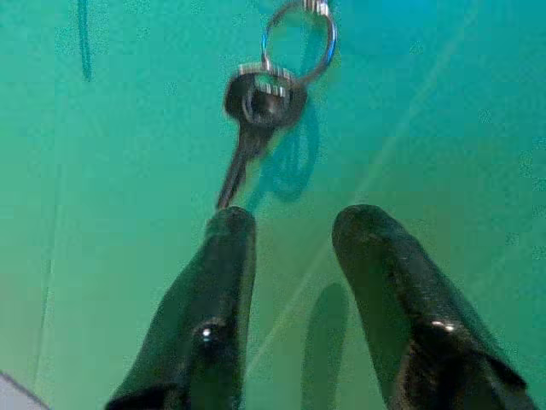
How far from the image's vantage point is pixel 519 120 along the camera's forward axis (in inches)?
4.06

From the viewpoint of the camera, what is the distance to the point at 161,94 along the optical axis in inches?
5.40

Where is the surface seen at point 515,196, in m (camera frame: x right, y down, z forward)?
(0.077, -0.001, 0.109)

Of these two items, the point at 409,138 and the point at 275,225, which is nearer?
the point at 409,138

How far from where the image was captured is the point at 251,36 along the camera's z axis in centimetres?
11.8

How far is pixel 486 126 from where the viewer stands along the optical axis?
4.16 inches

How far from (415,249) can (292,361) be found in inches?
4.16

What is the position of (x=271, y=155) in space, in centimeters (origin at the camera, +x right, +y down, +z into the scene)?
(-0.1, -1.7, 12.7)

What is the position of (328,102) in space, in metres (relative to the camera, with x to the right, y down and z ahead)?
(0.019, -0.033, 0.116)

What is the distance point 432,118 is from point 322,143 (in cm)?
3.6

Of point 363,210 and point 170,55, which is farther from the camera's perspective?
point 170,55

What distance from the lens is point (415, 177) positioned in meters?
0.116

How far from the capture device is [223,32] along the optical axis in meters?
0.121

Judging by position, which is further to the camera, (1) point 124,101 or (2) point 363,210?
(1) point 124,101

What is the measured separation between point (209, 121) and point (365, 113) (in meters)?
0.058

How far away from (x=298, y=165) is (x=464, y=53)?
0.201 ft

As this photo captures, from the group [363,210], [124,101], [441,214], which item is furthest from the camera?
[124,101]

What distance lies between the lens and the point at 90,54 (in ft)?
0.465

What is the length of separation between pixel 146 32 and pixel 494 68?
12.0 centimetres

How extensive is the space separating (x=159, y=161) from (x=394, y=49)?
0.100m

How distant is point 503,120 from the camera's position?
0.342ft

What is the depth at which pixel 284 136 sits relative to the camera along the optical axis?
0.405ft

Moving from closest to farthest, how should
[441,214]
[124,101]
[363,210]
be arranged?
[363,210], [441,214], [124,101]
